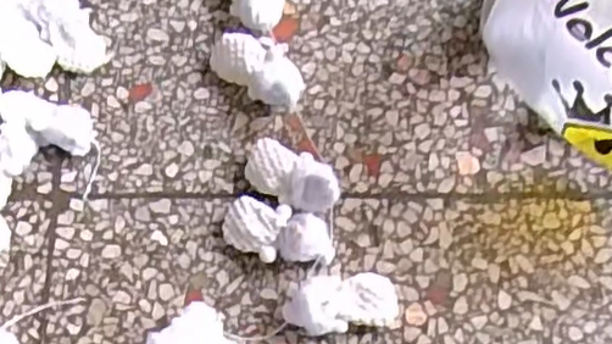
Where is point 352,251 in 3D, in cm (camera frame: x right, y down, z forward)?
(3.9, 6.7, 64.2)

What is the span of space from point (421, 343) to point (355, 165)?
0.532ft

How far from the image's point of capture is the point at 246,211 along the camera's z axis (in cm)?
62.3

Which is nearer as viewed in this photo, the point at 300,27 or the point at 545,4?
the point at 545,4

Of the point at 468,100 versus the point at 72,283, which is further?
the point at 468,100

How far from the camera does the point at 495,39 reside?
671mm

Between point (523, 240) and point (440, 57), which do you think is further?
point (440, 57)

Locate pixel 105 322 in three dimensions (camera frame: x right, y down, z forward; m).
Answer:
(-0.164, 0.123, 0.604)

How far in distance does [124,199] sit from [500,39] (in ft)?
1.140

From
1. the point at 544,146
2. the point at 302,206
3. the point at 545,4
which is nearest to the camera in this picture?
the point at 545,4

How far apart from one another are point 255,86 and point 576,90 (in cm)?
25.8

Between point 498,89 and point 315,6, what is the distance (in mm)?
187

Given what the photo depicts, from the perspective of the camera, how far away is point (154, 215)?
64.3 cm

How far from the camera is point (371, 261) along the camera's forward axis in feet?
2.101

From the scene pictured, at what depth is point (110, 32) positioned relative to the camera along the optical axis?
0.713 m

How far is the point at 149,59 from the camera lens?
2.312 feet

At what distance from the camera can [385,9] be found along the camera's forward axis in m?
0.743

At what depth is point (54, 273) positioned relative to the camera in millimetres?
617

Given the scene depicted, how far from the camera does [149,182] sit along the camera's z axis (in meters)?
0.655

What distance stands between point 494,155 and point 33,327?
0.421 meters

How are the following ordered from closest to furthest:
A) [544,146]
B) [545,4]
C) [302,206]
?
[545,4], [302,206], [544,146]

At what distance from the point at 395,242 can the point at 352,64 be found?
0.576ft

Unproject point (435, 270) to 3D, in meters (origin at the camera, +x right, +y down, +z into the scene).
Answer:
(0.107, 0.082, 0.641)
